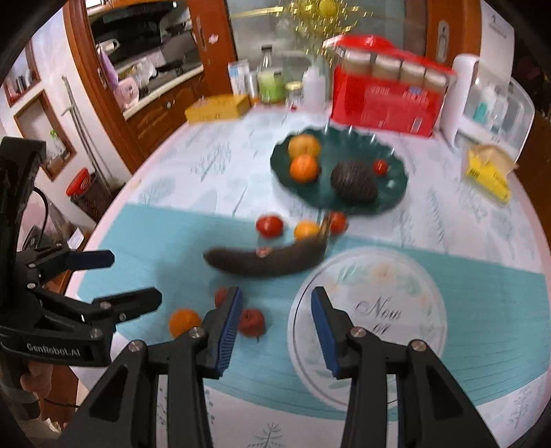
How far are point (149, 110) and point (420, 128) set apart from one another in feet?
4.874

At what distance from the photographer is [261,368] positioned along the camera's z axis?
7.61 inches

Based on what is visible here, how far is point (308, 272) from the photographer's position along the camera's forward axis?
9.88 inches

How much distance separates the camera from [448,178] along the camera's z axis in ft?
1.049

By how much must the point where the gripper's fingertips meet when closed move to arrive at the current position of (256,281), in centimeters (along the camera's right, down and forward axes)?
(-2.5, 1.7, 12.2)

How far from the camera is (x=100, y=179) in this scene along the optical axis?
3.105 ft

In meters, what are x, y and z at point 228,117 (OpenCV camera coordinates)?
(-0.134, -0.333, 0.507)

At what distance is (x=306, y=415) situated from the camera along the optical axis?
0.159m

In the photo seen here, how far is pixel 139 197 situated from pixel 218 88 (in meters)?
0.503

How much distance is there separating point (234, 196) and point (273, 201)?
66mm

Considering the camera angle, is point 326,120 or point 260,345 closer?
point 260,345

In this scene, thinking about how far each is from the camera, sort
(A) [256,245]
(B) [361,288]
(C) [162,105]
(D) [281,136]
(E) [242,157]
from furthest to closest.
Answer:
(C) [162,105], (D) [281,136], (E) [242,157], (A) [256,245], (B) [361,288]

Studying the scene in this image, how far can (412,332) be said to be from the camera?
19.1 cm

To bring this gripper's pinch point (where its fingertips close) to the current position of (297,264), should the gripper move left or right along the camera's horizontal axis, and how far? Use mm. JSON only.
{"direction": "right", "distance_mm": 21}

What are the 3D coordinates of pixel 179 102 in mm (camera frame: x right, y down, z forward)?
(-759, -1057, 1280)

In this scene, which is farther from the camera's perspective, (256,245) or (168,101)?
(168,101)

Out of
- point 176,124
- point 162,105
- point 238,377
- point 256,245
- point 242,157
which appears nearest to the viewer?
point 238,377

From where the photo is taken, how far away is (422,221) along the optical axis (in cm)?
27.2

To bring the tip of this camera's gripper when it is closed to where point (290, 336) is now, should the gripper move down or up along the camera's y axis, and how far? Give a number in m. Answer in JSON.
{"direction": "down", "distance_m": 0.071}

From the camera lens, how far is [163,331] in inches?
8.74

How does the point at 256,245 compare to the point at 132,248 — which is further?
the point at 132,248

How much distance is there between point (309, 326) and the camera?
0.704ft

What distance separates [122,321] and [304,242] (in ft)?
0.619

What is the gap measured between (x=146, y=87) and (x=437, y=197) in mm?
1647

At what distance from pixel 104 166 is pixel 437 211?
5.632ft

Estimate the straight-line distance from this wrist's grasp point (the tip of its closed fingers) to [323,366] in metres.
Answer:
0.125

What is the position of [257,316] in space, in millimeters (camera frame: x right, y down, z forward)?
(-19, 81, 204)
